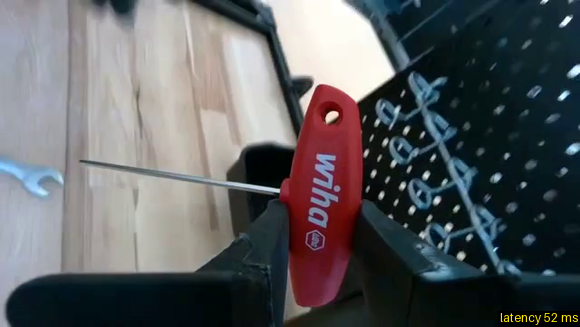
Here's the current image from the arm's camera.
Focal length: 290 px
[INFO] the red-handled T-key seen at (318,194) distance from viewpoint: 9.5 cm
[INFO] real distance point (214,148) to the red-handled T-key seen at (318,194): 32.6 cm
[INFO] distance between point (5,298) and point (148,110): 21.8 cm
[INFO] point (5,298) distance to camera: 20.9 cm
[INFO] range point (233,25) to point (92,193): 41.1 cm
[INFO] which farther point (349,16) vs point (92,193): Point (349,16)
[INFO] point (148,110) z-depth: 35.3 cm
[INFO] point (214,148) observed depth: 39.8 cm
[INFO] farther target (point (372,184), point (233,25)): Point (233,25)
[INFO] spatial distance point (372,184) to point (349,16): 104.6 cm
